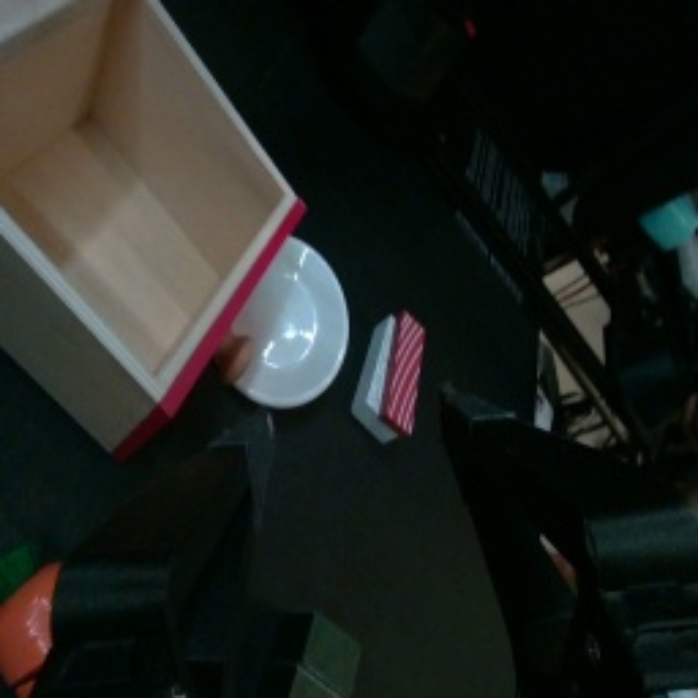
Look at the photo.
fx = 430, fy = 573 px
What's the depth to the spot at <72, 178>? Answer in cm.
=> Depth: 27.3cm.
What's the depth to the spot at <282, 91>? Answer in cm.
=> Depth: 40.9cm.
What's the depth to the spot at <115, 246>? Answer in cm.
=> Depth: 27.8cm.
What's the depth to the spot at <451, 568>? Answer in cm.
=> Depth: 35.3cm.
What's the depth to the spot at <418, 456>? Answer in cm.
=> Depth: 36.2cm.
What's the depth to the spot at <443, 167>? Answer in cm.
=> Depth: 52.7cm.
